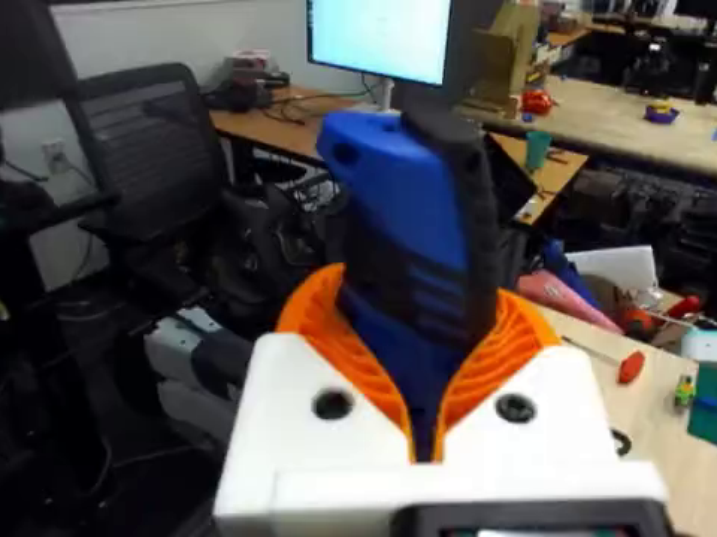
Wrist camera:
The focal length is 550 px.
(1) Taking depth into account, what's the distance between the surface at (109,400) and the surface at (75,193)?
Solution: About 2.6ft.
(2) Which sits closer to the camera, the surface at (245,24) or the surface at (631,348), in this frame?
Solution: The surface at (631,348).
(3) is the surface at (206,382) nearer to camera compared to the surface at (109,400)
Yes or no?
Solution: Yes.
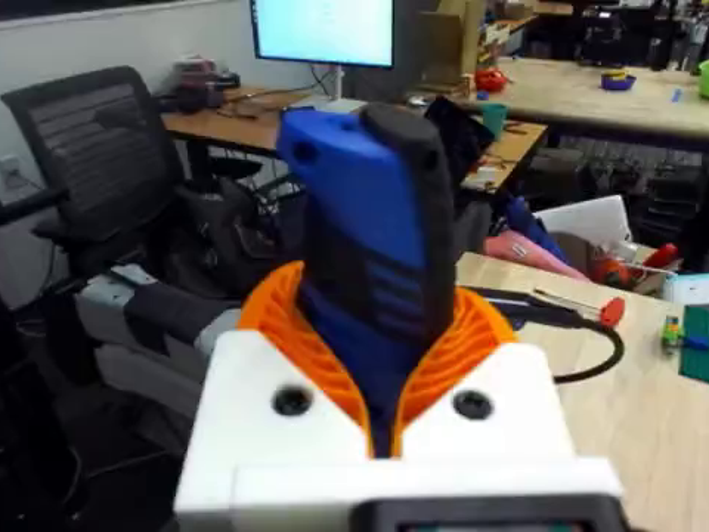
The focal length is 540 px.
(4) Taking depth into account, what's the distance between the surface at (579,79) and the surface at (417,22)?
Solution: About 2.5ft.
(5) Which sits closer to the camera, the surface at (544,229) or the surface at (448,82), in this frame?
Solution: The surface at (544,229).
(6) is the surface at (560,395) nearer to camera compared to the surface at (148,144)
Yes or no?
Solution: Yes.
